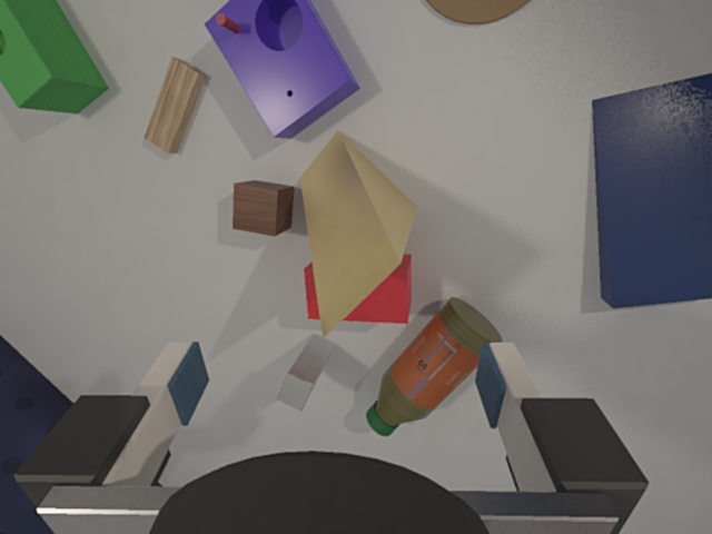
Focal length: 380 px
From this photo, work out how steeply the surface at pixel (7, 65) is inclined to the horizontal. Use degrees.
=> 0
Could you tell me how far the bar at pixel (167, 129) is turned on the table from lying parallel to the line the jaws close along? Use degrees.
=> 58
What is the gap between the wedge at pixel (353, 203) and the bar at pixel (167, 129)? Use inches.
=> 4.3
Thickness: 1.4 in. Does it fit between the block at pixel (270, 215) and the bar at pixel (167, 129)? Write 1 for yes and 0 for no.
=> 1
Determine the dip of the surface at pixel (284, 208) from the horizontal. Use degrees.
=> 90
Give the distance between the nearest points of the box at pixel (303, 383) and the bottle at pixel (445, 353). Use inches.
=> 2.0
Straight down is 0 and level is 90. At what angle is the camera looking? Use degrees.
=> 20
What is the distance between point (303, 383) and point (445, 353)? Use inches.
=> 4.5
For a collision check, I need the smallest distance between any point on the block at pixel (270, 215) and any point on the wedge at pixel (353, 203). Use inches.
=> 0.4
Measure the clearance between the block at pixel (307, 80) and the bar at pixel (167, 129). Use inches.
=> 1.3
